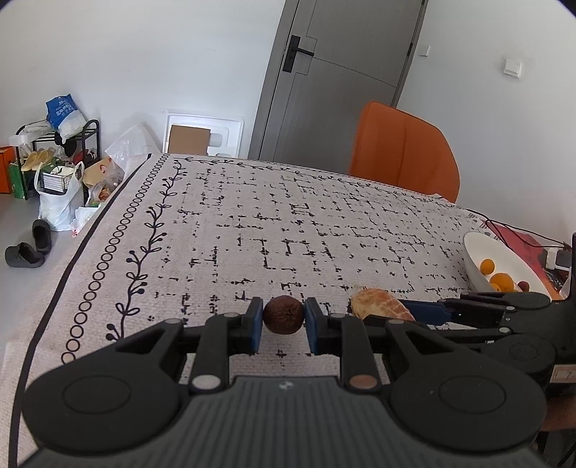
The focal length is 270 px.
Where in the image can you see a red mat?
[522,238]

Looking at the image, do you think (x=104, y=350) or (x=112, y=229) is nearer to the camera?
(x=104, y=350)

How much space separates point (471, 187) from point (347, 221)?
3.523ft

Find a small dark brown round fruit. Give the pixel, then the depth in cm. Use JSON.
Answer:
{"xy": [283, 316], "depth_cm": 13.4}

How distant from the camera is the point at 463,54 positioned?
36.73 inches

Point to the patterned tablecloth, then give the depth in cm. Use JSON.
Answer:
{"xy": [252, 223], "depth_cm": 28.2}

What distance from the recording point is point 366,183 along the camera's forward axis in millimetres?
480

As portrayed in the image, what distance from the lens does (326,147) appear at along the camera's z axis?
1674 mm

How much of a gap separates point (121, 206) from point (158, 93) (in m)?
1.446

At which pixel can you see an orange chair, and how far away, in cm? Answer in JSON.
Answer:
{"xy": [403, 155], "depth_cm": 79.0}

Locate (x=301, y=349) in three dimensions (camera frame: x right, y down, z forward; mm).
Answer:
(11, 76, 175)

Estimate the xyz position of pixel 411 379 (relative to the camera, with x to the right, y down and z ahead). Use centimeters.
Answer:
(3.2, 3.5, 5.6)

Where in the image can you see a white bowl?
(472,259)

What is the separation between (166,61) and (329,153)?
3.936 ft

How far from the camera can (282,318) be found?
134mm

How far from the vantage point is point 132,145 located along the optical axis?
1.237 m

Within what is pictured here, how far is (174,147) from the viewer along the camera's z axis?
1.441m

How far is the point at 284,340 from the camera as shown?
0.581ft

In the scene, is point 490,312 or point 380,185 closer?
point 490,312

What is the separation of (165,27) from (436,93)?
5.249 ft

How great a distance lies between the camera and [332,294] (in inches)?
8.72

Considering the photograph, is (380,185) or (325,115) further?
(325,115)
